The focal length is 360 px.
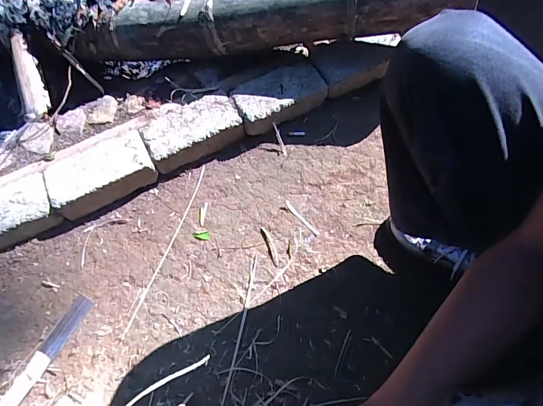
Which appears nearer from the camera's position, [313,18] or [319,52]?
[313,18]

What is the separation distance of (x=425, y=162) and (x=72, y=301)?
2.243 feet

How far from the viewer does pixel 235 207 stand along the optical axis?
76.4 cm

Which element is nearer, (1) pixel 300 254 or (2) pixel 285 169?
(1) pixel 300 254

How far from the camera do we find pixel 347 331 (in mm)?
633

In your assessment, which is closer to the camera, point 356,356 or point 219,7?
point 356,356

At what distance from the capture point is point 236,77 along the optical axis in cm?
84.8

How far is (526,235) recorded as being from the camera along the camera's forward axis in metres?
0.345

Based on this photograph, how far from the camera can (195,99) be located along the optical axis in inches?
31.82

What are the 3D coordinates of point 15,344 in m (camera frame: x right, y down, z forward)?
(-0.478, 0.264, 0.671)

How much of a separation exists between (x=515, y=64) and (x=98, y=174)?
70.1 centimetres

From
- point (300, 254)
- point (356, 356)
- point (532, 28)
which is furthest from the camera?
point (532, 28)

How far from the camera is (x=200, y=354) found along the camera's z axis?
0.635m

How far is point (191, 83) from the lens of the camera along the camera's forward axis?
829 millimetres

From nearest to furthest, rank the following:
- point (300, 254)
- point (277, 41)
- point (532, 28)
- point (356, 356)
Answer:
point (356, 356)
point (300, 254)
point (277, 41)
point (532, 28)

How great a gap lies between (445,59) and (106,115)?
730 millimetres

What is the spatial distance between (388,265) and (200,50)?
615 mm

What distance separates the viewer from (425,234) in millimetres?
593

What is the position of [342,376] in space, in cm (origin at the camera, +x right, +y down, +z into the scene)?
(11.9, 29.2, 60.2)

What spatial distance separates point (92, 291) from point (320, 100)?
635mm

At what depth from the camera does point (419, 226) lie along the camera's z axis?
1.896 feet

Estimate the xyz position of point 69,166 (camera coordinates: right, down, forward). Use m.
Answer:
(-0.418, -0.075, 0.744)

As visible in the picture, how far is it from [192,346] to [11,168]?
0.556 metres
